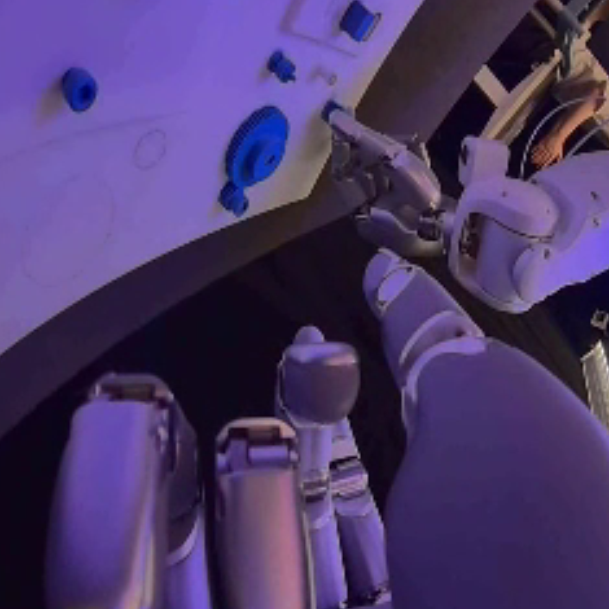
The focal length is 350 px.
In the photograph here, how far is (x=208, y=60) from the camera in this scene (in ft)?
0.66

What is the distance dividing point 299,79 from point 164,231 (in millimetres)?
144

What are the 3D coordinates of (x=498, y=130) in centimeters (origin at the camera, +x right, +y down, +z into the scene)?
(83.0, -68.1, 138.3)

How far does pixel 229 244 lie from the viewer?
15.87 inches

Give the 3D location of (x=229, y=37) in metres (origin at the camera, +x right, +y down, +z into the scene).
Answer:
(-0.052, -0.130, 0.200)

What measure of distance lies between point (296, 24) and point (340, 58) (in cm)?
8.6

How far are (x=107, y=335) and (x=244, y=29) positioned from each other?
0.23 metres

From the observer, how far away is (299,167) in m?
0.39

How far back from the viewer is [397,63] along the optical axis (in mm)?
381

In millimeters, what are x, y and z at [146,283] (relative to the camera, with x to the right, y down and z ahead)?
(-146, -19, 316)

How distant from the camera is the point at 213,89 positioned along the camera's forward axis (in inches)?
8.74

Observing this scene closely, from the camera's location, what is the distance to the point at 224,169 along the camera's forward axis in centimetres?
29.2

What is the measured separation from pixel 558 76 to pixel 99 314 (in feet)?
5.89

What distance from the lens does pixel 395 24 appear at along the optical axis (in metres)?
0.31

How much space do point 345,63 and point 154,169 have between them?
0.617ft

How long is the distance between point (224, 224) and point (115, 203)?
0.452ft

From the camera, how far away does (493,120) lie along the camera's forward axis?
137.3cm

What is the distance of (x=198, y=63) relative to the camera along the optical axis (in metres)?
0.20
